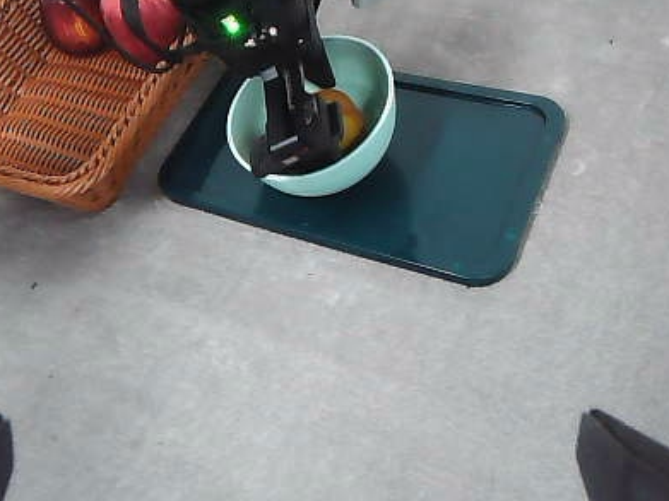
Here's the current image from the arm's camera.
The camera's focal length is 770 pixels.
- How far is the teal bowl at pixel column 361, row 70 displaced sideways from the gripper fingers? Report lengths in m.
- Just about 0.046 m right.
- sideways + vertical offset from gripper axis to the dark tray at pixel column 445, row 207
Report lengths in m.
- It's 0.102 m right and 0.087 m down in the gripper's frame.
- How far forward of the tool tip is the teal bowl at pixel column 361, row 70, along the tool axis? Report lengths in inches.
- 17.1 in or so.
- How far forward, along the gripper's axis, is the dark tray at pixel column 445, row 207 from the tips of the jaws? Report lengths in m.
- 0.389 m.
